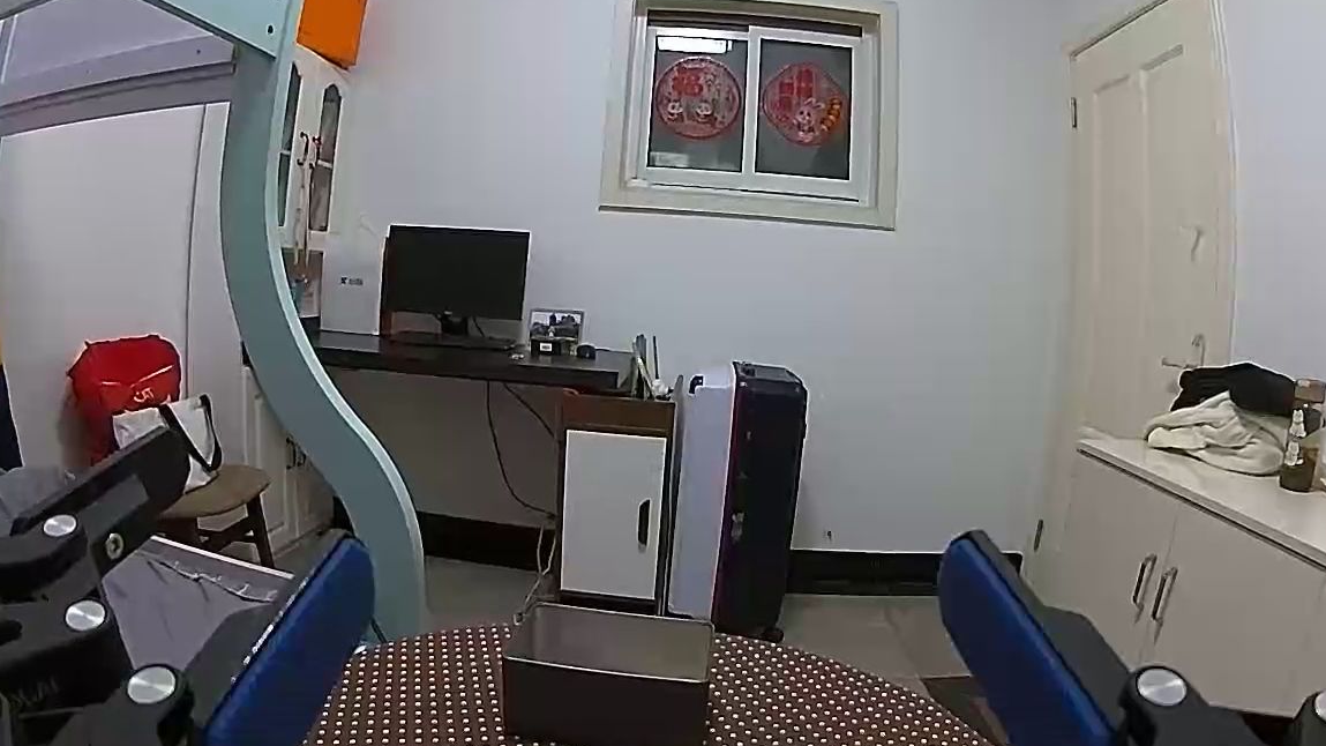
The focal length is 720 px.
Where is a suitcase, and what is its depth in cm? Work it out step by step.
Pixel: (742, 416)
Edge pixels: (674, 495), (795, 501)
Size in the image = √((795 - 674)² + (501 - 495)²) = 121 px
Actual size ≈ 33.5 cm
Depth = focal length · actual size / size in the image = 720 · 33.5 / 121 = 199.3 cm
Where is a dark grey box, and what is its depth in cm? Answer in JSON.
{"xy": [620, 681], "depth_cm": 43.5}
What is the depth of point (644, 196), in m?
2.43
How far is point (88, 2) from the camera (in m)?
0.83
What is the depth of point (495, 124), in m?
2.44
